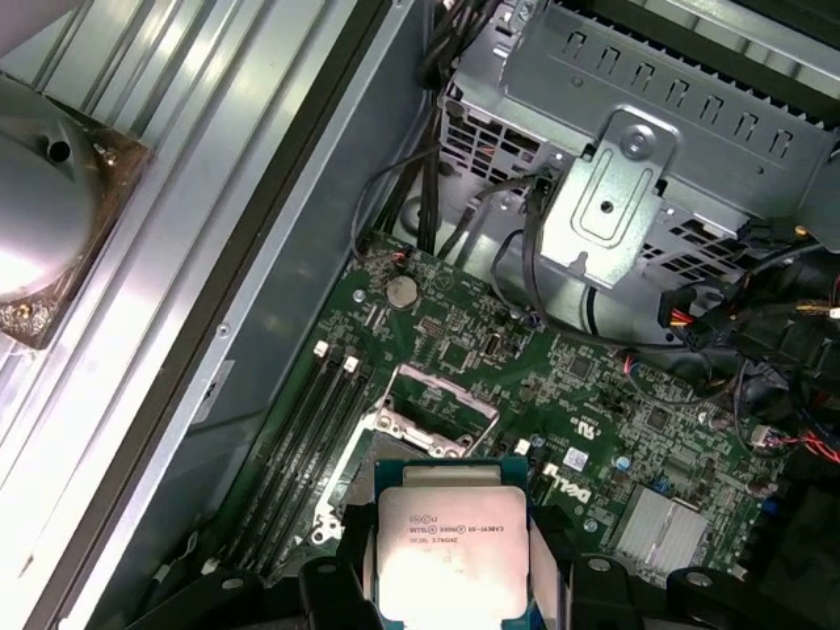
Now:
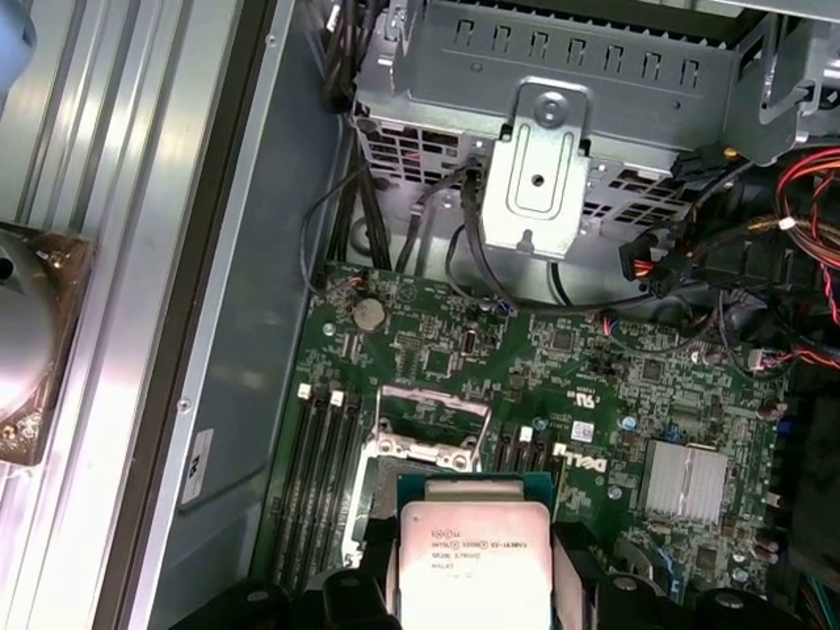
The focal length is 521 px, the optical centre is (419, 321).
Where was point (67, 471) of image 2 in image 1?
[68, 366]
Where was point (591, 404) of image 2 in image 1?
[590, 435]
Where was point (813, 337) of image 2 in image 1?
[826, 428]
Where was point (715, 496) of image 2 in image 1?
[686, 555]
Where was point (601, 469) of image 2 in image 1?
[584, 499]
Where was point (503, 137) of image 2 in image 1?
[584, 156]
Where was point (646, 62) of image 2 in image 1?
[742, 121]
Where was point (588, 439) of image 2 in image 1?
[579, 467]
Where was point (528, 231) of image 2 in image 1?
[584, 253]
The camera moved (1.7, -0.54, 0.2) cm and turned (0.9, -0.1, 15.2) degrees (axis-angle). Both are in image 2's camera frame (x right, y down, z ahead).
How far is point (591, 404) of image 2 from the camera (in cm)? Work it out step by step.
In image 1: (590, 435)
Lens distortion: small
Without the rotation = (590, 435) rotated by (-0.9, 0.1, -15.2) degrees = (617, 394)
Disparity in x = 617 - 591 = 26 px
Pixels from centre = 617 - 419 = 198 px
Depth = (focal length · move right - pixels from centre · move ahead) / disparity = (521 · 1.7 - 198 · 0.2) / 26 = (885.7 - 39.6) / 26 = 846.1 / 26 = 32.5 cm
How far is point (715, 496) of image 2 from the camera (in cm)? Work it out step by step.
In image 1: (686, 555)
Lens distortion: small
Without the rotation = (686, 555) rotated by (-0.9, 0.1, -15.2) degrees = (742, 486)
Disparity in x = 742 - 715 = 27 px
Pixels from centre = 742 - 419 = 323 px
Depth = (focal length · move right - pixels from centre · move ahead) / disparity = (521 · 1.7 - 323 · 0.2) / 27 = (885.7 - 64.6) / 27 = 821.1 / 27 = 30.4 cm
